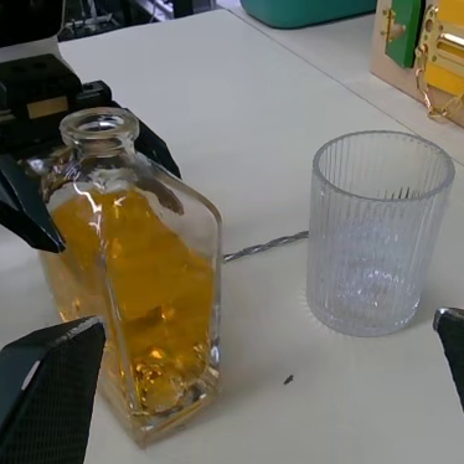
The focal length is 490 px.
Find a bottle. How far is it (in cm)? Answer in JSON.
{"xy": [139, 263], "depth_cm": 18.0}
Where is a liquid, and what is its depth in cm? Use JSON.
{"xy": [158, 313], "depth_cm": 19.6}
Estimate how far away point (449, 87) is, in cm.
42.9
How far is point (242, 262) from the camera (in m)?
0.330
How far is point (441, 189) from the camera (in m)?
0.218
